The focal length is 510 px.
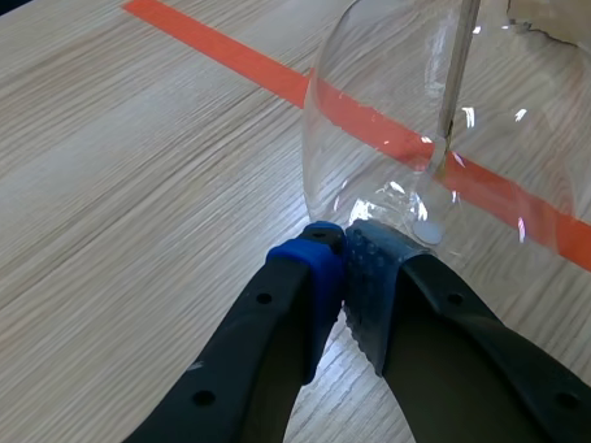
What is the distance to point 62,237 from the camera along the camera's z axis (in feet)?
0.725

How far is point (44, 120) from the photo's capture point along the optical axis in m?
0.272

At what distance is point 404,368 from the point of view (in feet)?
0.330

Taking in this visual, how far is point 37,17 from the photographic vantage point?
13.37 inches

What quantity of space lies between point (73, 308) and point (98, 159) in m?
0.082

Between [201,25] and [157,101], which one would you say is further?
[201,25]

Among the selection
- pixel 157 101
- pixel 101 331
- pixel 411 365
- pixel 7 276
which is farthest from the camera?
pixel 157 101

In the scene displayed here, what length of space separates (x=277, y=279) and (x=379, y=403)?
3.38 inches

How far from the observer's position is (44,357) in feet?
0.612

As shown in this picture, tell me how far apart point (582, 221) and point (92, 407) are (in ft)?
0.633

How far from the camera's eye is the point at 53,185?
0.790ft

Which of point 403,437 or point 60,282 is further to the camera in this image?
point 60,282

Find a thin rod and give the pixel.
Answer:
(456, 57)

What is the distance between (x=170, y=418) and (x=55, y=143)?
0.232 meters

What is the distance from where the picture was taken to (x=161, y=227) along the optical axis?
21.8 cm

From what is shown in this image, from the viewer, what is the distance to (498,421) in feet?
0.232

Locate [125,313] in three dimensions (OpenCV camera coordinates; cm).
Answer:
(-6.4, 3.5, 19.4)

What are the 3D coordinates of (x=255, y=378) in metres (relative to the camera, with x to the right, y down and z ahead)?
(-0.006, 0.022, 0.071)
